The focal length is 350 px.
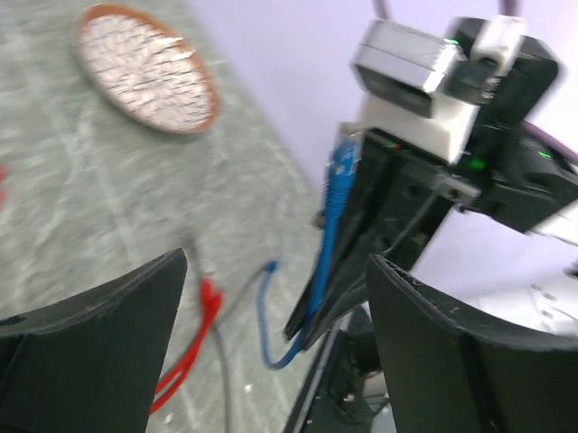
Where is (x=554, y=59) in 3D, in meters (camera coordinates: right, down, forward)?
(0.159, -0.095, 0.209)

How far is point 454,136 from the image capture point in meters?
0.189

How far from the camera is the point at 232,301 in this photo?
0.464 m

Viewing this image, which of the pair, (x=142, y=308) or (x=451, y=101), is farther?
(x=451, y=101)

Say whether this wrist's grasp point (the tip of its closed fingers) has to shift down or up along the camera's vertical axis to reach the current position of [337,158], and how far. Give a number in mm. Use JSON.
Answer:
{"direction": "up", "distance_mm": 50}

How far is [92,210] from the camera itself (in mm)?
376

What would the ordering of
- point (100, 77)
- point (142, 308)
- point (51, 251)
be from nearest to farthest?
point (142, 308) < point (51, 251) < point (100, 77)

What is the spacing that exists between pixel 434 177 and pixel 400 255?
2.33 inches

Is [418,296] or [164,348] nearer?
[418,296]

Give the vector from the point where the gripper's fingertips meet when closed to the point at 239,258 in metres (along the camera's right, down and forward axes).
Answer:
(-0.063, 0.039, 0.358)

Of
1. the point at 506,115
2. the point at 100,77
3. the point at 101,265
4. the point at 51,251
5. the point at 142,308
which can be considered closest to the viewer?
the point at 142,308

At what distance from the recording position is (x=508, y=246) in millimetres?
718

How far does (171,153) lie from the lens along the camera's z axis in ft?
1.622

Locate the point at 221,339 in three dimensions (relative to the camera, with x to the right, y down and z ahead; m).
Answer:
(-0.080, 0.146, 0.427)

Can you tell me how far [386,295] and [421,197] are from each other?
0.088 metres

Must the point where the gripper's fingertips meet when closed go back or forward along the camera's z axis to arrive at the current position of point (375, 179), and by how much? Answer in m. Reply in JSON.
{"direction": "forward", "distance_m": 0.049}

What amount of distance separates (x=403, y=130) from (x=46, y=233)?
33.0 centimetres

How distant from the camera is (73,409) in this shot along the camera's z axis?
0.075 metres

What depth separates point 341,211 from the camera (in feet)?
0.674

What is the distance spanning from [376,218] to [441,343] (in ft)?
0.433

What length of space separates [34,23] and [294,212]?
457mm

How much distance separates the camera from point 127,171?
1.408ft

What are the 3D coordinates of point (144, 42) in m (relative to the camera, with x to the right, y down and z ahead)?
(-0.215, -0.264, 0.525)

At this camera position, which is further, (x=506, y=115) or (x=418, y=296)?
(x=506, y=115)

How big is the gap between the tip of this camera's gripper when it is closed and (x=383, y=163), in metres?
0.090

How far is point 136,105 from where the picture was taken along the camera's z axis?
47.3cm

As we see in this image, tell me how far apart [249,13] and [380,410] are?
763mm
